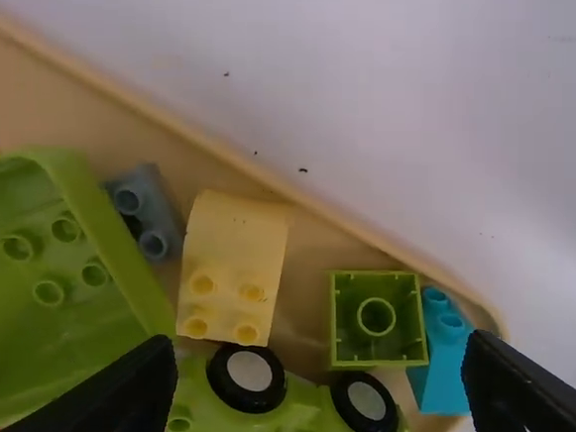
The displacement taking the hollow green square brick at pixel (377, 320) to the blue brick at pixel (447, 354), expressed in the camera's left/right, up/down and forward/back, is 2.1 cm right, 0.8 cm down and 1.3 cm back.
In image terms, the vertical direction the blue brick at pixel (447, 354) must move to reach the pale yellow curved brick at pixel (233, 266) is up.
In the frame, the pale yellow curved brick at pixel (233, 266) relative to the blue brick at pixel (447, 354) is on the left.
